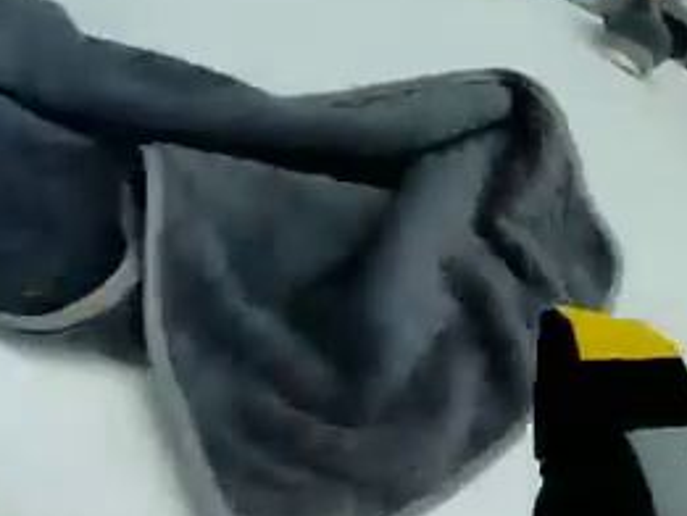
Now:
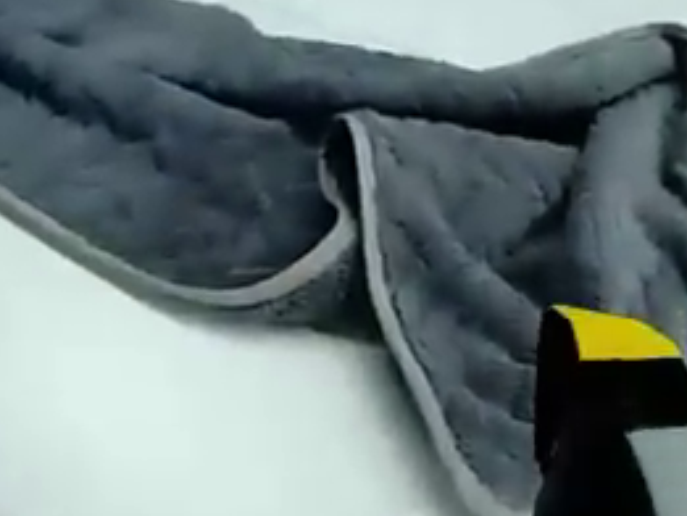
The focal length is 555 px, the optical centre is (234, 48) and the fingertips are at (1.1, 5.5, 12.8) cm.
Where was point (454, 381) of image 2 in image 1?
[220, 425]
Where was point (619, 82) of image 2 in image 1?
[447, 127]
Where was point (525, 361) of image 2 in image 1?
[299, 408]
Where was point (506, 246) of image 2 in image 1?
[294, 291]
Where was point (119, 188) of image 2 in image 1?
out of view
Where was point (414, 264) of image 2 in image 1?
[193, 308]
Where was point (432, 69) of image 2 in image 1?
[248, 95]
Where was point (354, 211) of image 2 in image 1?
[139, 252]
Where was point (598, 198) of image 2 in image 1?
[401, 247]
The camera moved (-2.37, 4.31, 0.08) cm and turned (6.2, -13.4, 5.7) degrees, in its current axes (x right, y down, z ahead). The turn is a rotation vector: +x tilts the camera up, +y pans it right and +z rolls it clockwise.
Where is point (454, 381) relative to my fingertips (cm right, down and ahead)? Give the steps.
Match in image 1: (220, 425)
Lens distortion: too large to triangulate
Depth by eye ≈ 14.7 cm
Right of the camera ≈ 7.2 cm
Down from the camera ≈ 10.9 cm
Offset = (right, down, depth) - fingertips = (7.2, 10.9, 14.7) - (1.1, 5.5, 12.8) = (6.1, 5.4, 1.9) cm
Between the fingers? no
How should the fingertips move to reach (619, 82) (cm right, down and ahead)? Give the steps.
Match in image 1: (447, 127)
Lens distortion: large, but it mostly cancels out here
Corrected for the turn = (447, 127) rotated by (-6.2, 13.4, -5.7) degrees = (632, 172)
Shift in y = 172 - 82 = 90 px
Pixels from centre = 172 - 48 = 124 px
Depth = (focal length · move down - pixels from centre · move ahead) / shift = (555 · 4.31 - 124 · 0.08) / 90 = (2392.05 - 9.92) / 90 = 2382.13 / 90 = 26.5 cm
Right of the camera ≈ 22.3 cm
Down from the camera ≈ 2.0 cm
Offset = (right, down, depth) - fingertips = (22.3, 2.0, 26.5) - (1.1, 5.5, 12.8) = (21.2, -3.5, 13.7) cm
Between the fingers? no
